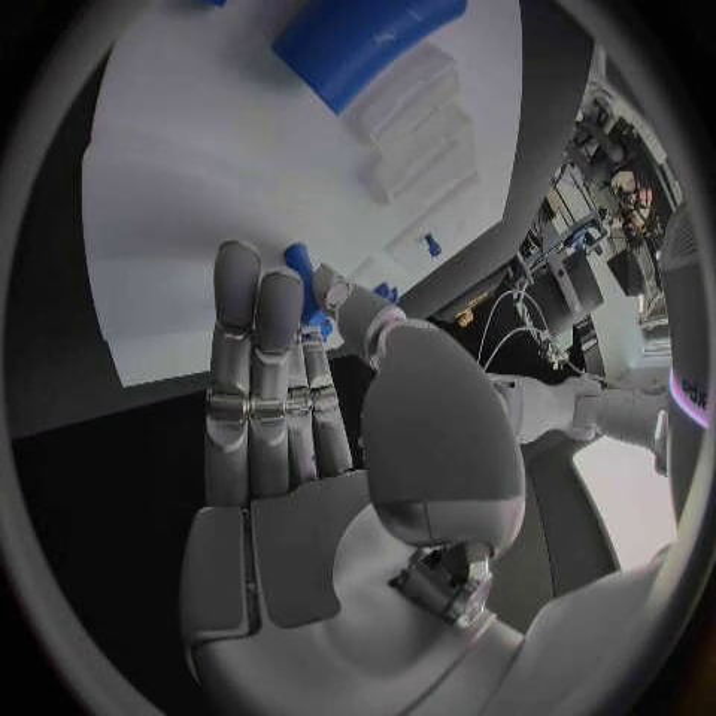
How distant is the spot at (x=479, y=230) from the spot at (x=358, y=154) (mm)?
My estimate is 248 millimetres.
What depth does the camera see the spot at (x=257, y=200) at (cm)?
Looks like 9.7 centimetres.
